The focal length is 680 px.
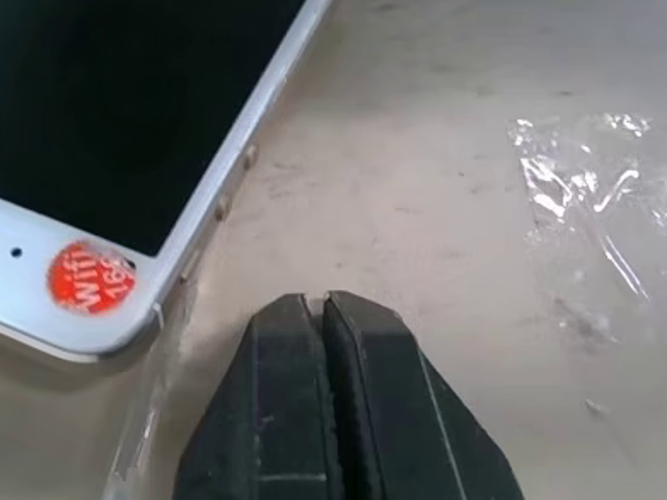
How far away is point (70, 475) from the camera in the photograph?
8.9 cm

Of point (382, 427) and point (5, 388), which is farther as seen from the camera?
point (5, 388)

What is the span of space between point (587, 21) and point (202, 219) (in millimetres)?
103

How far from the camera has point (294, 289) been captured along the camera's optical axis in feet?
0.363

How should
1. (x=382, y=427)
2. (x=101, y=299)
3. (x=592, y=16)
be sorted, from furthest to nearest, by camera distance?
(x=592, y=16), (x=101, y=299), (x=382, y=427)

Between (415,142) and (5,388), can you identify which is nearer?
(5,388)

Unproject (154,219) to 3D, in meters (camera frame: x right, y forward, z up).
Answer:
(-0.027, 0.098, 0.005)

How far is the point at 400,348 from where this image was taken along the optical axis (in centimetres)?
7.7

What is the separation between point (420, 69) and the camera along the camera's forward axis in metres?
0.139

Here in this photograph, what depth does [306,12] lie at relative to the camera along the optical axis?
0.127 m

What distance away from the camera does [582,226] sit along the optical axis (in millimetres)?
124

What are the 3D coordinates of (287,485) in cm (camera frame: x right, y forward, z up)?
(-0.4, 5.9, -2.1)

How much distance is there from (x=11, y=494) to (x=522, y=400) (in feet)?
0.250

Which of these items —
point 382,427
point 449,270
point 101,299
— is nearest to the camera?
point 382,427

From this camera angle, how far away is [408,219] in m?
0.121

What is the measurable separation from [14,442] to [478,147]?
95 millimetres

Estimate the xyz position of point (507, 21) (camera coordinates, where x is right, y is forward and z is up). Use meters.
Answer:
(0.037, 0.151, 0.049)

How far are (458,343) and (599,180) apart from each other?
0.045 metres

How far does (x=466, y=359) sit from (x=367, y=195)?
0.034 metres

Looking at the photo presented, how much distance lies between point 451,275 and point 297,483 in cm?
6.3

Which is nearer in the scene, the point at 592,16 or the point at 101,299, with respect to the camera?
the point at 101,299

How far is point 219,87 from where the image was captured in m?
0.114

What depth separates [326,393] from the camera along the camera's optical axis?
7.0 centimetres
